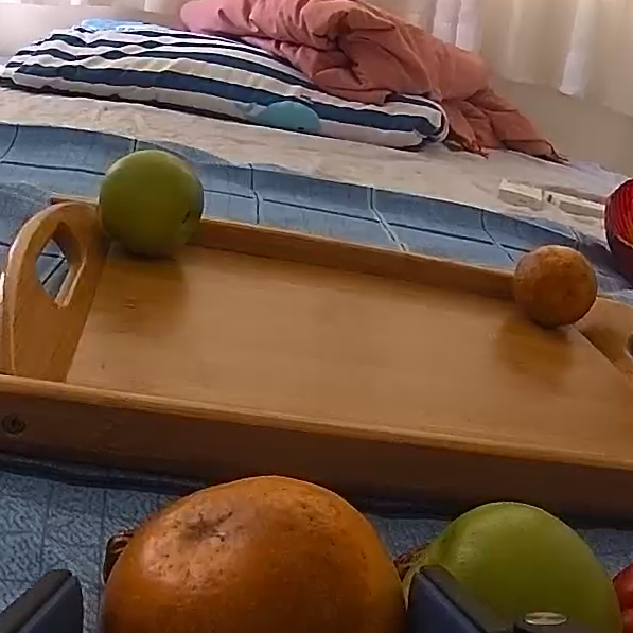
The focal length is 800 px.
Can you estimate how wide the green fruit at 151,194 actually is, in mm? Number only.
55
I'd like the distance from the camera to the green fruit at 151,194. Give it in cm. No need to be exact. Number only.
41
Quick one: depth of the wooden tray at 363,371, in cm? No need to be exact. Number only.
35
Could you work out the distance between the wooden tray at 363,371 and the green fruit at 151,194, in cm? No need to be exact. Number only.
15
